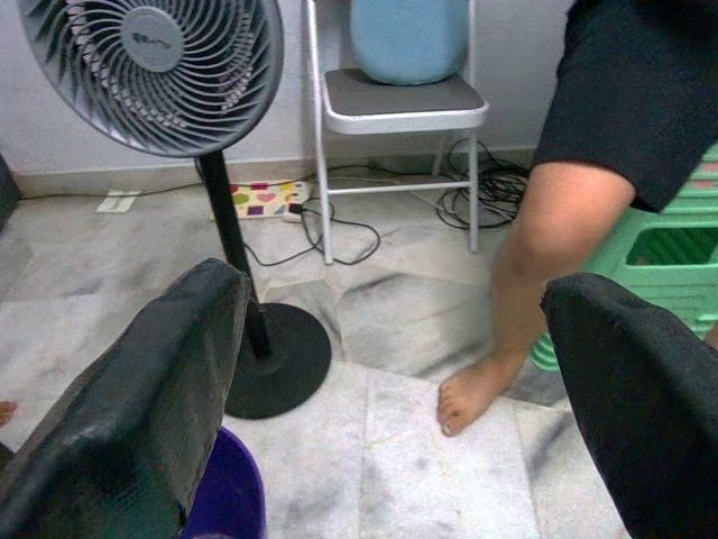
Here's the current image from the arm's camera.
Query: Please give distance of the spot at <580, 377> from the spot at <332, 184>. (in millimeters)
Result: 1355mm.
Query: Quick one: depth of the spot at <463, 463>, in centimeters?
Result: 82.4cm.
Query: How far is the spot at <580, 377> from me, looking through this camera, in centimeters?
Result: 8.8cm.
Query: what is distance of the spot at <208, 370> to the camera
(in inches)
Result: 3.0in.
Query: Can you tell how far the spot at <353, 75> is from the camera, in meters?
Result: 1.142m.
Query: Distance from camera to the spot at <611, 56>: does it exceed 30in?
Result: Nope.
